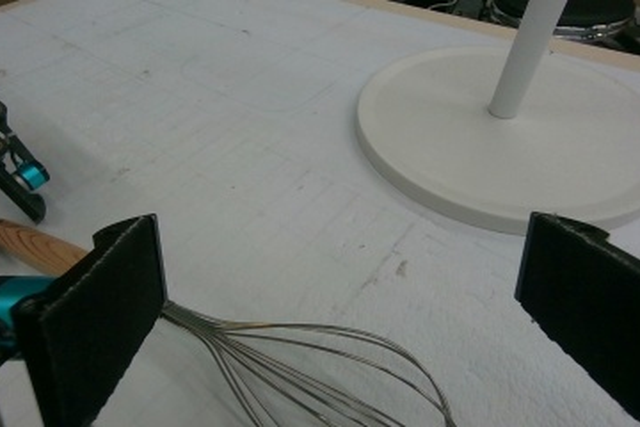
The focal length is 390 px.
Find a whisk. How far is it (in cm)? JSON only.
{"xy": [253, 369], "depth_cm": 17.1}
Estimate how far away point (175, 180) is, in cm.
26.0
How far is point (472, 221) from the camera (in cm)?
21.9
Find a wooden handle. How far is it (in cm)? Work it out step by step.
Position in the image: (40, 249)
Edges: (23, 260), (35, 231)
Apparent size = sqrt((35 - 23)^2 + (260 - 231)^2) = 31 px
Actual size ≈ 1.7 cm
Depth = focal length * actual size / apparent size = 390 * 1.7 / 31 = 21.4 cm
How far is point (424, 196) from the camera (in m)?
0.23
